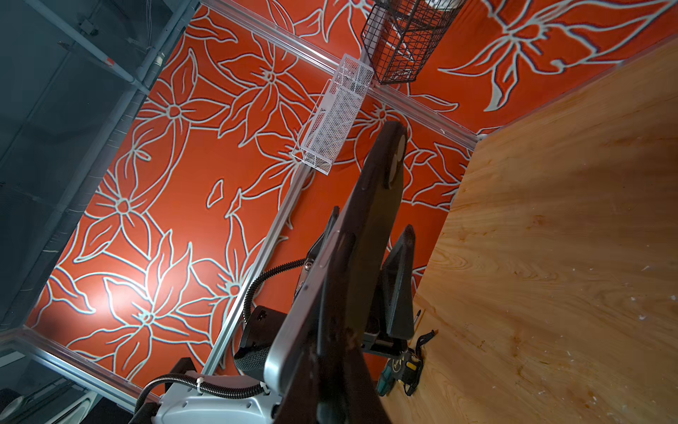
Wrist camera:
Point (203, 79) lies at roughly 72.1 cm from the camera.
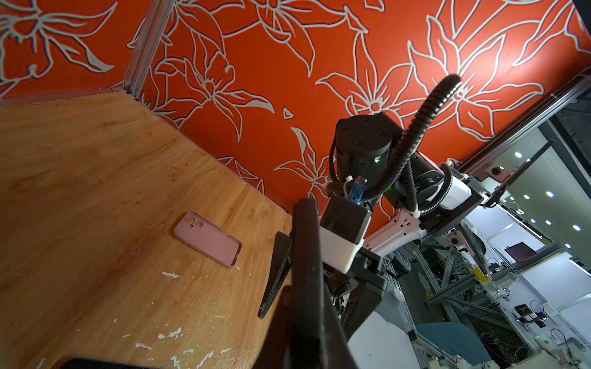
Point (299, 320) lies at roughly 6.8 cm from the camera.
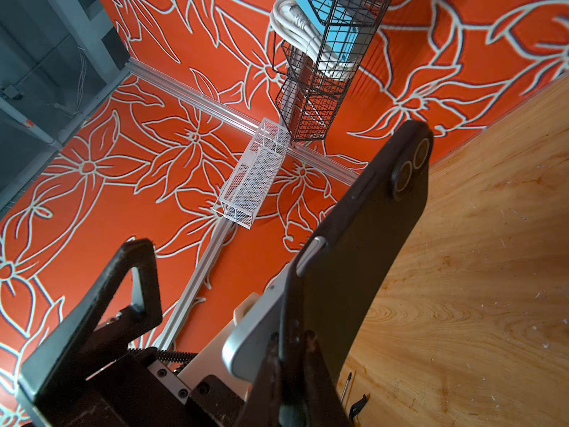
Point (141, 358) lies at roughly 16.8 cm from the camera.
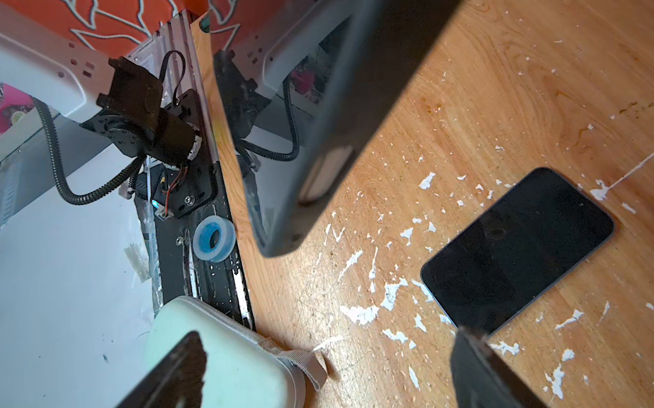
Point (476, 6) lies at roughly 35.8 cm from the camera.
